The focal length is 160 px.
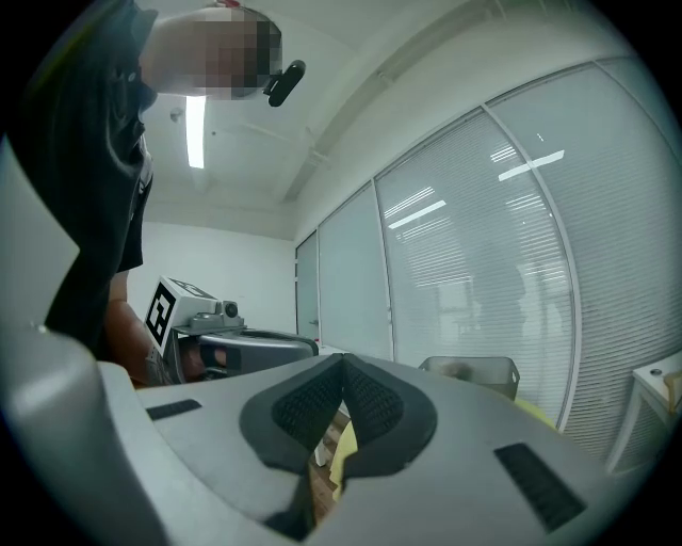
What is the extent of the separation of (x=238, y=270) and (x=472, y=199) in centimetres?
294.9

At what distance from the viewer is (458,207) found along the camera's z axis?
809mm

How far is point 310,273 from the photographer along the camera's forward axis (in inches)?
93.56

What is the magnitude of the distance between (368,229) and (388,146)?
0.841 meters

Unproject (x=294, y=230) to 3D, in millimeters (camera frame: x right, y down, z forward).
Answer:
(-929, -878, 3076)

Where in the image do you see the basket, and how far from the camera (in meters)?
(471, 373), 0.534 meters

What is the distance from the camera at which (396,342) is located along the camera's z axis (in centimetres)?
111.0

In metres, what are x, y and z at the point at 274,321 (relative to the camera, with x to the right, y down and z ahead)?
(-1.123, 0.774, 2.541)

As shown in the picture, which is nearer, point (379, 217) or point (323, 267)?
point (379, 217)

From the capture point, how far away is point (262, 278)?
8.436 ft

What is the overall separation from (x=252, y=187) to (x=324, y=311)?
106.06 inches

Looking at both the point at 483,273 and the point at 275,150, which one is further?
the point at 275,150

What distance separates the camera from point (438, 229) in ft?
3.013

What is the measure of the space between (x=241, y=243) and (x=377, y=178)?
7.684 feet

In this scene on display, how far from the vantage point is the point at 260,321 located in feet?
7.926

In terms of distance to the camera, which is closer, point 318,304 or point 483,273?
point 483,273

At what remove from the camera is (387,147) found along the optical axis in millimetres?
1275

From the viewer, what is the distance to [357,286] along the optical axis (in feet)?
4.910
